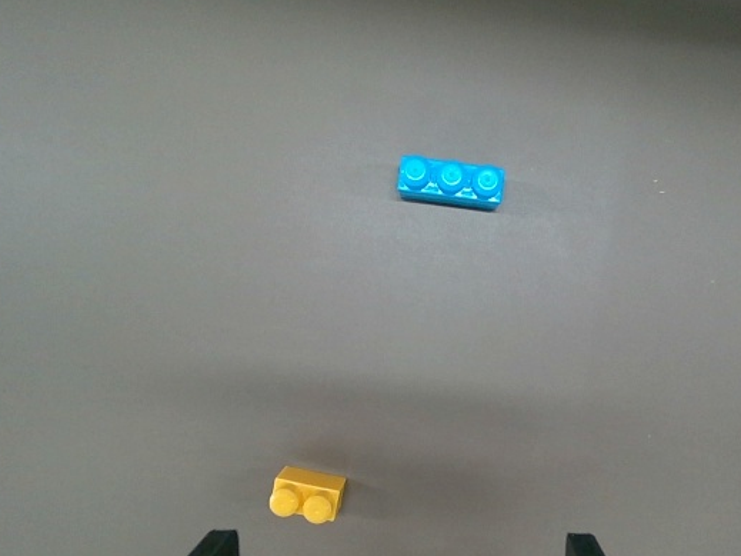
The yellow block at (307,493) is fixed in place; which horizontal direction should the blue three-stud brick at (456,183) be shifted to reach it?
[A] left
[B] right

[A]

If the robot picked up the yellow block at (307,493) and carried it over to the blue three-stud brick at (456,183), would it move up or down in the image?
[A] down
[B] up

[B]

